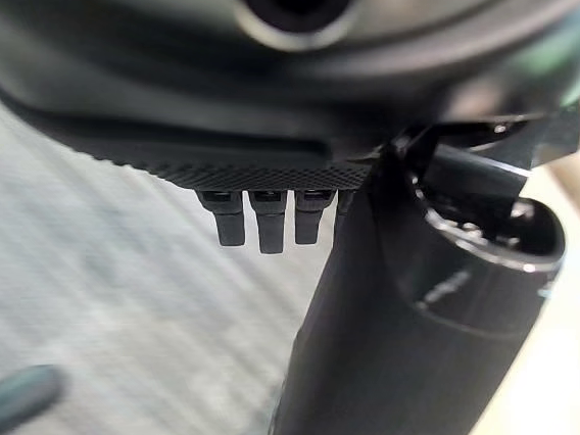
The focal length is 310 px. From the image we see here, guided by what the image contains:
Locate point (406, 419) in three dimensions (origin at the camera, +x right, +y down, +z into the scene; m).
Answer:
(0.032, 0.056, 0.084)

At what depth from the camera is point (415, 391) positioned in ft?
0.267

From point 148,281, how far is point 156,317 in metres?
0.070

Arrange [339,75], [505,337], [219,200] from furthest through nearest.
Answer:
[219,200] > [505,337] > [339,75]

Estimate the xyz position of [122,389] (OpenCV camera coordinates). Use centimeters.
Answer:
(-25.5, 26.1, 47.1)

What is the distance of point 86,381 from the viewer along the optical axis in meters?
0.500

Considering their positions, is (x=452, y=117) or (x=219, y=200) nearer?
(x=452, y=117)

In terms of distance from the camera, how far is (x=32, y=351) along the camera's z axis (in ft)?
1.581

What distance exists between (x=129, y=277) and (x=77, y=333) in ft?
0.379

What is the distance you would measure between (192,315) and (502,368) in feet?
1.775

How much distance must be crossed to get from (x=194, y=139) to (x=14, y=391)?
24.28 inches

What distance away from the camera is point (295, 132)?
65mm

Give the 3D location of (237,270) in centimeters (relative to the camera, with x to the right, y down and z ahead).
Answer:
(-10.7, 10.7, 63.0)

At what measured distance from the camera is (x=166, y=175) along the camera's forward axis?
0.093 metres

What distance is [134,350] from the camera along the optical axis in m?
0.520

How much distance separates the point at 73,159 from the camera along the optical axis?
1.867 feet

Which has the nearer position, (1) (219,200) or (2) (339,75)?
(2) (339,75)

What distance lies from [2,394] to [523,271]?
660 millimetres

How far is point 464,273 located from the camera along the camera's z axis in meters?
0.072

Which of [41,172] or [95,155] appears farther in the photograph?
[41,172]

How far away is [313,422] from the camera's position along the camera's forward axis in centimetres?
9.7

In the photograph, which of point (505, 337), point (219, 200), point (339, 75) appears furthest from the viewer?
point (219, 200)

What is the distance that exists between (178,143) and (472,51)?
0.062 meters
